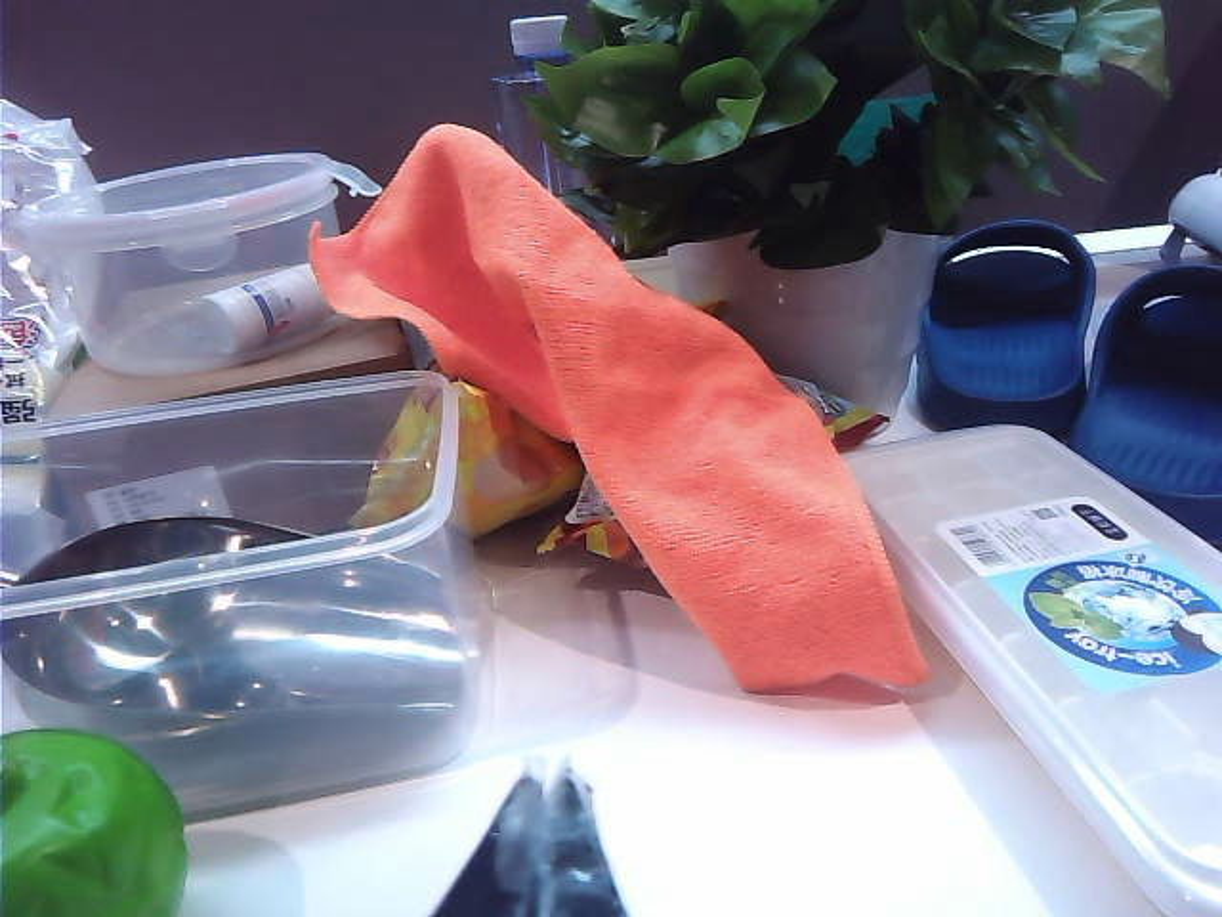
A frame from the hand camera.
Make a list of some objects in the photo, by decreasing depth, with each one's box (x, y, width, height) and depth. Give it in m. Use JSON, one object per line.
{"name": "blue slipper", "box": [916, 220, 180, 214], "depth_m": 0.566}
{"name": "clear plastic bag", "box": [0, 99, 94, 333], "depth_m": 0.522}
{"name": "plastic bottle", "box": [493, 15, 87, 180], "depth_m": 0.476}
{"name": "plastic bottle", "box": [202, 264, 132, 89], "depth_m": 0.448}
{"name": "blue slipper", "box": [1069, 266, 153, 277], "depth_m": 0.439}
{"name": "round plastic container", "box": [19, 153, 361, 221], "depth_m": 0.427}
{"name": "yellow snack bag", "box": [351, 380, 233, 157], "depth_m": 0.384}
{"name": "yellow snack bag", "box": [537, 376, 351, 189], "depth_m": 0.380}
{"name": "green potted plant", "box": [535, 0, 632, 271], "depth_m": 0.350}
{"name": "orange cloth", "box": [311, 124, 615, 568], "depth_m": 0.326}
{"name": "clear plastic container", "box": [850, 426, 372, 491], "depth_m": 0.298}
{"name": "clear plastic container", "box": [0, 373, 487, 445], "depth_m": 0.287}
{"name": "green bell pepper", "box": [0, 730, 187, 187], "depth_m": 0.222}

